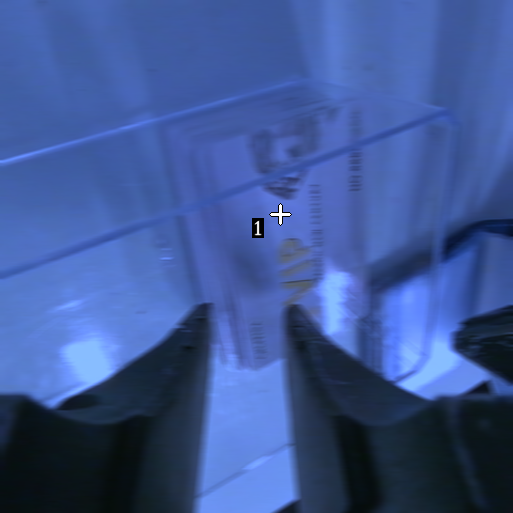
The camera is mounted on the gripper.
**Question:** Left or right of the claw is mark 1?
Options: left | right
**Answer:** right

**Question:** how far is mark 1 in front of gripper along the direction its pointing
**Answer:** 0.020 m

